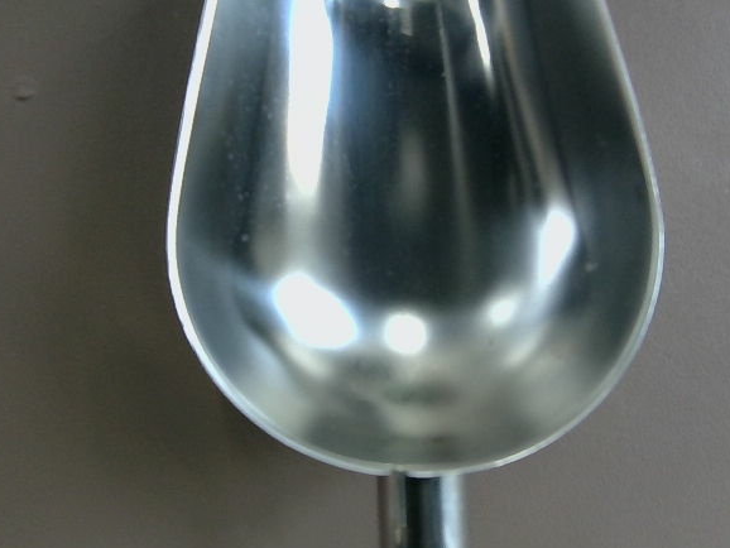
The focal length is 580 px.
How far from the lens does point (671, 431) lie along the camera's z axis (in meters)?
0.158

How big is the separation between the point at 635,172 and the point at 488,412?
0.063m

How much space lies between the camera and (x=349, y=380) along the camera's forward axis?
135mm

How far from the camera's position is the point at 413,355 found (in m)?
0.142

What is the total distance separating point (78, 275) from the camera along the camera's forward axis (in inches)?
6.29

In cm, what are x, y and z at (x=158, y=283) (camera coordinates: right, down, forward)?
(-5.6, 0.3, 15.9)

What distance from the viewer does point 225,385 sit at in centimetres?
11.3

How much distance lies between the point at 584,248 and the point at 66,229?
13.4 cm

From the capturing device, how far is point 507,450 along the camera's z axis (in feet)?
0.369

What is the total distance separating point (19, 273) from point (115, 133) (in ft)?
0.153

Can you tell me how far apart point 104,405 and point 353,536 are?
0.254 ft

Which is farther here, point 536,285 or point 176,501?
point 176,501

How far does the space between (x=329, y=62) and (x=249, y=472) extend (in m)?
0.111

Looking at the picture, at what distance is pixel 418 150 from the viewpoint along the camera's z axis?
148mm

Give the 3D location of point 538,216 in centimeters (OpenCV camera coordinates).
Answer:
(4.2, -1.4, 14.2)

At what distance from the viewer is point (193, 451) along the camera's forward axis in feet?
0.530

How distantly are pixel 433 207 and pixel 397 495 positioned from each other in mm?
69

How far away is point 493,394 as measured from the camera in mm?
133

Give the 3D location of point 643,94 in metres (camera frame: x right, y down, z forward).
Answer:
(0.073, -0.047, 0.152)

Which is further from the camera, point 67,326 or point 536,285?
point 67,326
